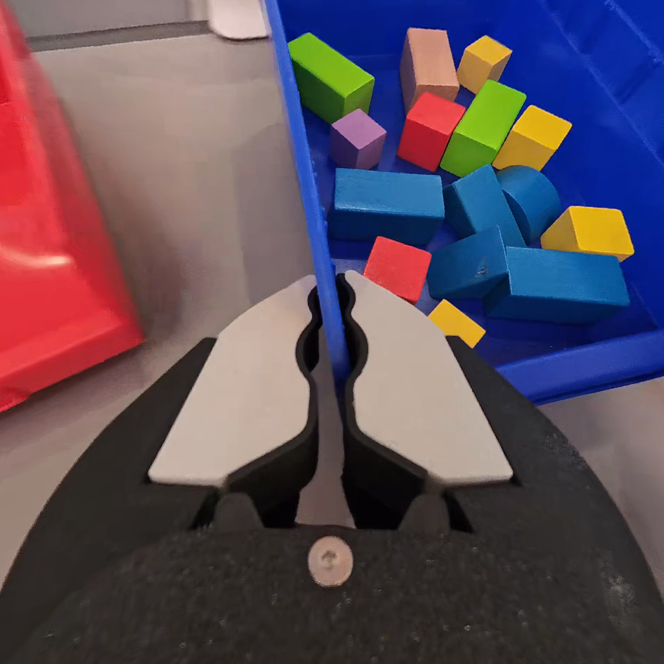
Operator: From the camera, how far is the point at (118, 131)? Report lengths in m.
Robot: 0.300
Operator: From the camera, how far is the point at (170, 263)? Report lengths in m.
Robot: 0.256
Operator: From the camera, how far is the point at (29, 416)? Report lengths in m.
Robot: 0.218
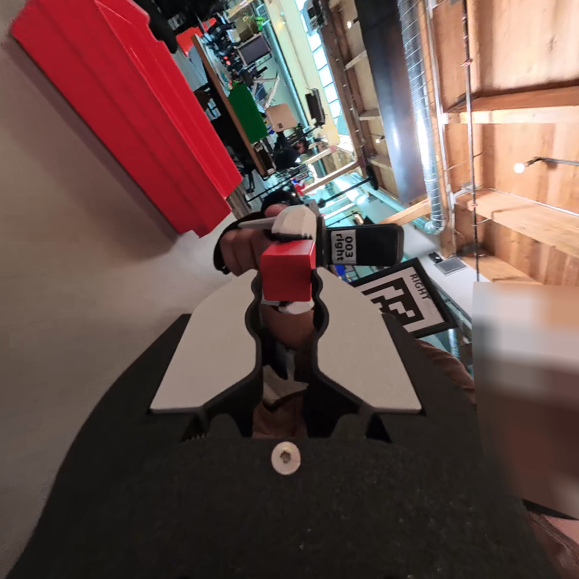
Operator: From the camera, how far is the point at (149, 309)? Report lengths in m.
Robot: 0.280
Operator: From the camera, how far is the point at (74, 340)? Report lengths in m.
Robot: 0.196
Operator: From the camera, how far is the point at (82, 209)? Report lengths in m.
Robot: 0.253
